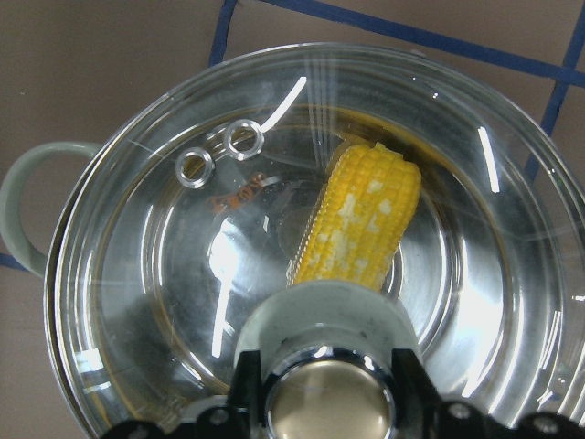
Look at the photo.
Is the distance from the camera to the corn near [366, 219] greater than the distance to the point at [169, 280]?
No
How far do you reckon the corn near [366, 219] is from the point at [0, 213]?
Somewhere around 17.8cm.
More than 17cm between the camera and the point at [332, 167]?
Yes
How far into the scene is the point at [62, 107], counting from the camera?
31.3cm from the camera.
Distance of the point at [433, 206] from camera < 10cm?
No
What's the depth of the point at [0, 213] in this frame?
20.1cm, roughly.
